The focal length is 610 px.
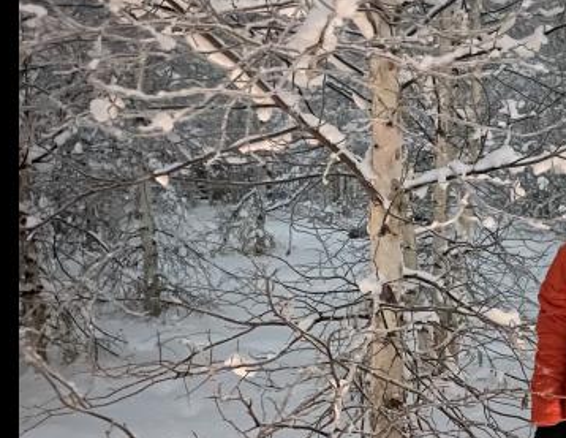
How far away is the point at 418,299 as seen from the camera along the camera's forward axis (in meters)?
2.73

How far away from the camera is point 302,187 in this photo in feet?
8.33

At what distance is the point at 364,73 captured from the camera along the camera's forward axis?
76.9 inches

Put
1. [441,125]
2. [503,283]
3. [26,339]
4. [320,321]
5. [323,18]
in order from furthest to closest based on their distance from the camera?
[503,283], [441,125], [320,321], [26,339], [323,18]

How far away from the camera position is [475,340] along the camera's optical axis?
196 centimetres

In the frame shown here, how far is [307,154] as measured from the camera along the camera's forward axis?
2.88 metres

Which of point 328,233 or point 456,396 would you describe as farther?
point 328,233

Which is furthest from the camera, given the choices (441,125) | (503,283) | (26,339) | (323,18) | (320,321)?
(503,283)

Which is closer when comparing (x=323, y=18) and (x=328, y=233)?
(x=323, y=18)

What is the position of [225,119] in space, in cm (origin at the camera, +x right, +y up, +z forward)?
(-13, 24, 156)

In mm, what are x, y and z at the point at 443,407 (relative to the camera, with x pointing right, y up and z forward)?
(467, -553, 1704)

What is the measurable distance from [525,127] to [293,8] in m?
2.08

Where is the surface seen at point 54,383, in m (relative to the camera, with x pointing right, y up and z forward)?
(-0.52, -0.39, 1.51)

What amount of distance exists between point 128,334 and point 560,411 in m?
1.42

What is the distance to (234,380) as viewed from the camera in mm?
2729

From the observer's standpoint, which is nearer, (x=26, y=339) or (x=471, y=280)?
(x=26, y=339)

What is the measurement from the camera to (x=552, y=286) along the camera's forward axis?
1.67 meters

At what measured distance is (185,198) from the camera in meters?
2.72

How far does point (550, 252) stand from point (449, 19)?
63.0 inches

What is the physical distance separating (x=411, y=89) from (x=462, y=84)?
74 cm

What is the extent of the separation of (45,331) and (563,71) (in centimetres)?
238

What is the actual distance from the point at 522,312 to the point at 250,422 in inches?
59.9

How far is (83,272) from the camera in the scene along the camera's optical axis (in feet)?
7.64
